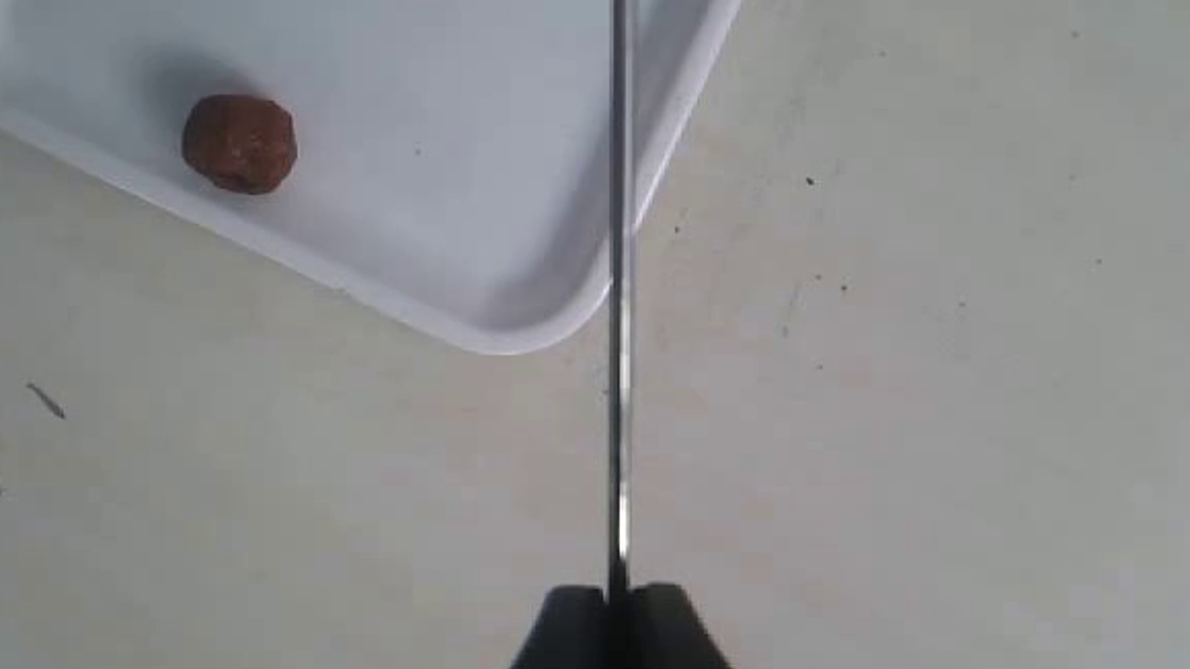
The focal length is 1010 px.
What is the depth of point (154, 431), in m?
0.283
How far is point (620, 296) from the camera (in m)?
0.248
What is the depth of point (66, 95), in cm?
26.8
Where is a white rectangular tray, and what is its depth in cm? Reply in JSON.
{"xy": [433, 56], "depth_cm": 25.2}
